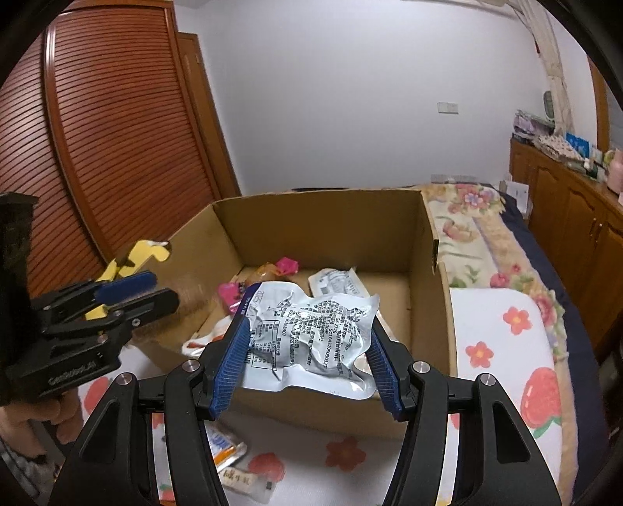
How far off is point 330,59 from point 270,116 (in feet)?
2.313

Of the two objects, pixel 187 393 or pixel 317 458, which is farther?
pixel 317 458

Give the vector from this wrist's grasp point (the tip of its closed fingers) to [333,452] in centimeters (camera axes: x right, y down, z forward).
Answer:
(2.3, 13.1, 2.5)

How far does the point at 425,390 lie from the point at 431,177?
2.058m

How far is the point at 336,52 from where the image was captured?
1283 millimetres

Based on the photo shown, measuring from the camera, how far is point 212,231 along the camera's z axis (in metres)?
0.344

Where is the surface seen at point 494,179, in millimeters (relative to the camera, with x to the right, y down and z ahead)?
(1618, -673, 1498)

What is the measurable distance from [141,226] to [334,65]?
1.673 metres

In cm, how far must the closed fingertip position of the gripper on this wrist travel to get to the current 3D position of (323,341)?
2.8

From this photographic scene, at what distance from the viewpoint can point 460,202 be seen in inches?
36.74

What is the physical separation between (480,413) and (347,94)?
1.949m

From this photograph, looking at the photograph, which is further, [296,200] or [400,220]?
[296,200]

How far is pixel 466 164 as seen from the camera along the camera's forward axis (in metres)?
1.532

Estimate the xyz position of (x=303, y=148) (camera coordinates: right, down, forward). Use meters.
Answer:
(-0.016, -0.920, 1.872)

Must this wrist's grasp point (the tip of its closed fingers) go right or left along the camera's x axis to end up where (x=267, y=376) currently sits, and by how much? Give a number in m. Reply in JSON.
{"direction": "left", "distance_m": 0.019}

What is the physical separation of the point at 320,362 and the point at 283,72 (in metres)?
2.049

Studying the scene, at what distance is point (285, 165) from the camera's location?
2016mm

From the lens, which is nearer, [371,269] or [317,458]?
[317,458]

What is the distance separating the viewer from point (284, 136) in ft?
6.042

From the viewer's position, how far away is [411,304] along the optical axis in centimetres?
26.0

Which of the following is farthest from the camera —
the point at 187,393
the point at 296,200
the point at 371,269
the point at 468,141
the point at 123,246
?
the point at 468,141

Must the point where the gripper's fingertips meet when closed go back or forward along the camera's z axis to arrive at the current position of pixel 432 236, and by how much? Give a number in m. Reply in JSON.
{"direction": "forward", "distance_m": 0.043}

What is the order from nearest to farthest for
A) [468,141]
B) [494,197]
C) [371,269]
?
1. [371,269]
2. [494,197]
3. [468,141]

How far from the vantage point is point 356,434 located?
0.527 feet

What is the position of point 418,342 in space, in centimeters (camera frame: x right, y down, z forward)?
(9.9, 7.4, 18.4)

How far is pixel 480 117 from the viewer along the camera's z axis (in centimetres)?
124.3

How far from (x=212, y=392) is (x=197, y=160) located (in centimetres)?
121.0
